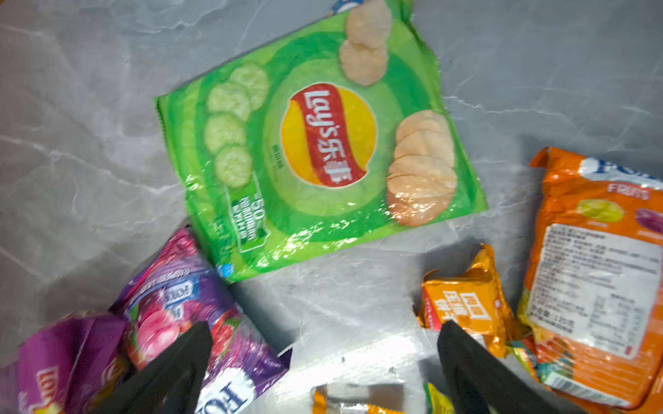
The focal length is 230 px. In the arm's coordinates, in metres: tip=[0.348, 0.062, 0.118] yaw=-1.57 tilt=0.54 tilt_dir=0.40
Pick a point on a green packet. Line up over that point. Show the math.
Green packet: at (318, 156)
Spot straight below the gripper: (349, 267)
Offset right in the picture ≈ -0.021 m
Offset up in the picture ≈ 0.086 m
Picture right, in the arm's axes = (cos(yaw), sin(yaw)) = (cos(-1.57), sin(-1.57)) = (0.001, -1.000)
Picture up, in the arm's axes = (-sin(yaw), cos(yaw)) = (1.000, 0.001)
Move = offset right × picture right + offset up × picture up = -0.021 × (0.001, -1.000) + 0.086 × (1.000, 0.001) = (0.086, 0.021) m
New position = tip + move = (0.348, 0.062) + (0.086, 0.021) = (0.434, 0.083) m
Distance to move = √(0.086² + 0.021²) = 0.089 m
Lined up before moving (within 0.02 m)? 0.089 ≥ 0.02, so no
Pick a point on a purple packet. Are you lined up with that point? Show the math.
Purple packet: at (178, 294)
Spot straight below the gripper: (349, 267)
Offset right in the picture ≈ -0.137 m
Offset up in the picture ≈ -0.018 m
Picture right, in the arm's axes = (cos(yaw), sin(yaw)) = (cos(-1.57), sin(-1.57)) = (0.001, -1.000)
Picture up, in the arm's axes = (-sin(yaw), cos(yaw)) = (1.000, 0.001)
Move = offset right × picture right + offset up × picture up = -0.137 × (0.001, -1.000) + (-0.018) × (1.000, 0.001) = (-0.018, 0.137) m
New position = tip + move = (0.348, 0.062) + (-0.018, 0.137) = (0.330, 0.199) m
Distance to move = √((-0.018)² + 0.137²) = 0.138 m
Lined up (within 0.02 m)? 0.138 ≥ 0.02, so no
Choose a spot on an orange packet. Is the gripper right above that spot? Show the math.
Orange packet: at (466, 299)
Spot straight below the gripper: (349, 267)
Offset right in the picture ≈ 0.080 m
Offset up in the picture ≈ -0.010 m
Picture right, in the arm's axes = (cos(yaw), sin(yaw)) = (cos(-1.57), sin(-1.57)) = (0.001, -1.000)
Picture up, in the arm's axes = (-sin(yaw), cos(yaw)) = (1.000, 0.001)
Move = offset right × picture right + offset up × picture up = 0.080 × (0.001, -1.000) + (-0.010) × (1.000, 0.001) = (-0.010, -0.080) m
New position = tip + move = (0.348, 0.062) + (-0.010, -0.080) = (0.338, -0.018) m
Distance to move = √((-0.010)² + (-0.080)²) = 0.081 m
Lined up (within 0.02 m)? 0.081 ≥ 0.02, so no
